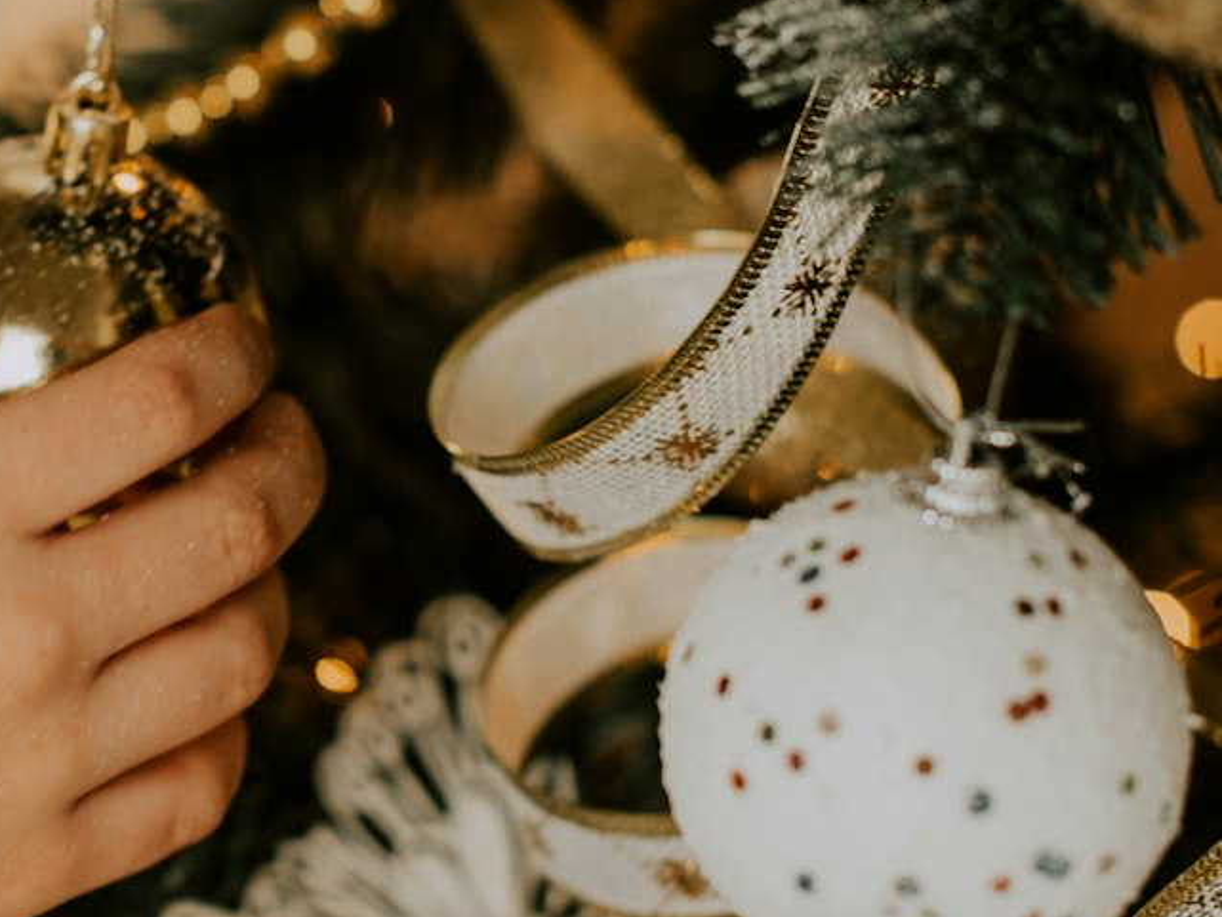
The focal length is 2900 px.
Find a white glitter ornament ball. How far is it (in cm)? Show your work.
Pixel: (923, 733)
Endpoints: (706, 584), (1140, 881)
Size in pixels = sqrt((1140 - 706)**2 + (881 - 584)**2) = 526 px
Actual size ~ 6.8 cm
Depth = focal length * actual size / size in pixels = 2900 * 6.8 / 526 = 37.5 cm
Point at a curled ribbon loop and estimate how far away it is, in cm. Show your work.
Pixel: (692, 349)
Endpoints: (469, 487), (875, 218)
Size in pixels = sqrt((875 - 469)**2 + (487 - 218)**2) = 487 px
Actual size ~ 7.0 cm
Depth = focal length * actual size / size in pixels = 2900 * 7.0 / 487 = 41.7 cm
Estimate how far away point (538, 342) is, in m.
0.47
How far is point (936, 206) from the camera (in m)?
0.35
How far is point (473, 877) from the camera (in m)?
0.53
